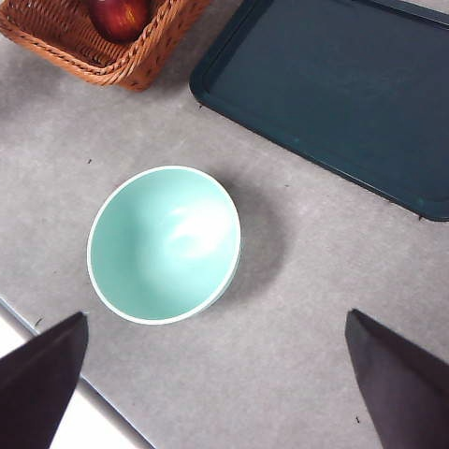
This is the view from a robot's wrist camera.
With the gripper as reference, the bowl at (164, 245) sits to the left.
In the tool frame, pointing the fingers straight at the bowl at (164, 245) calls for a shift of 4.6 cm left and 7.8 cm down.
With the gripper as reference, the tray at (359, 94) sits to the right.
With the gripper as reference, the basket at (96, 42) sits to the left.
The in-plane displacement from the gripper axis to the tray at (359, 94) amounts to 12.0 cm right and 4.4 cm up.
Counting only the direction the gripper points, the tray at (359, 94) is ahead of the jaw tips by 26.7 cm.
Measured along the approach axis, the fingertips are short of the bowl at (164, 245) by 23.0 cm.
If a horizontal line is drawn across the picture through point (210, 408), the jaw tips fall above it.
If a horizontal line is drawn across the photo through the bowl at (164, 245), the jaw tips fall below it.
